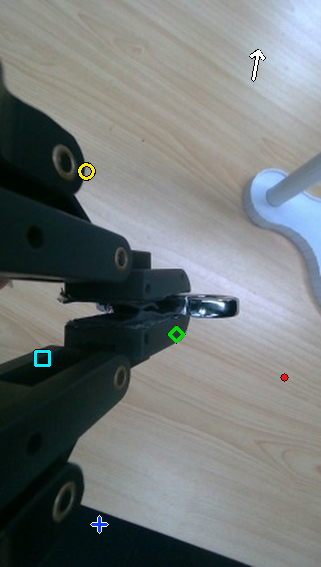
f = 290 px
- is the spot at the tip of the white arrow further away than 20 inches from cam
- no
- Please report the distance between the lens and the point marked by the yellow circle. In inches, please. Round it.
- Approximately 11 inches.
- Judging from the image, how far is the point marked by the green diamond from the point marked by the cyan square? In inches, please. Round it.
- Best guess: 2 inches.
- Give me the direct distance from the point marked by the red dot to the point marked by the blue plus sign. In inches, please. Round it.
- Around 8 inches.
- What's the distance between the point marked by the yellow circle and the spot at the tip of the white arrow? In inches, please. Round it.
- 10 inches or so.
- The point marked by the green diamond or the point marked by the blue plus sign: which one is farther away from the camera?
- The point marked by the blue plus sign is further away.
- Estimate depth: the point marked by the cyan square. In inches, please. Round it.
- Maybe 3 inches.
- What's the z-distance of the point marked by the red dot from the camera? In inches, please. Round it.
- Looks like 11 inches.
